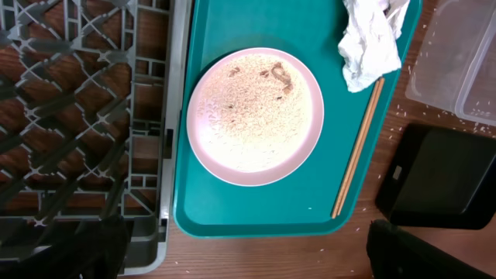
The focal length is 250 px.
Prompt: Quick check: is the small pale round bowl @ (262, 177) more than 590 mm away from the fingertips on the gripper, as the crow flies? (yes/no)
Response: no

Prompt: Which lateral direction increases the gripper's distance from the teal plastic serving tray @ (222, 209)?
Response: right

